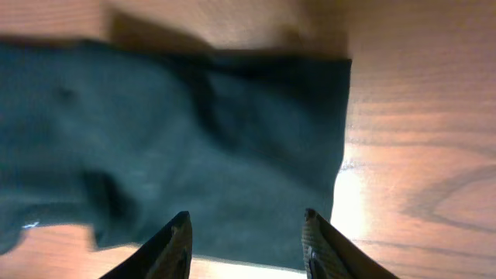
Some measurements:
Am I, at my fingertips, closer than 20cm to the black garment seen at (147, 136)?

yes

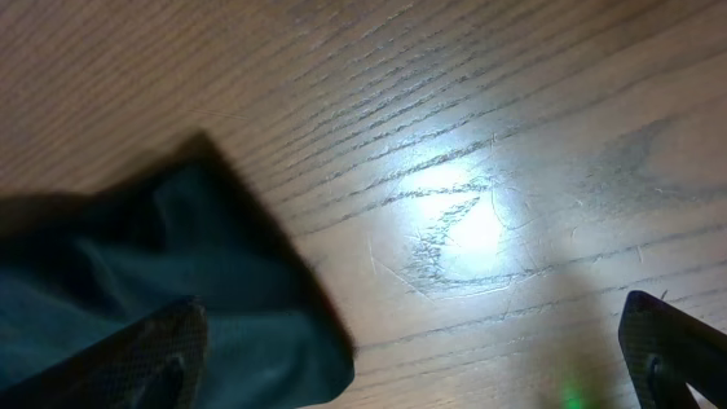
Am I, at my fingertips, closer than 8cm to the black garment seen at (171, 240)?

no

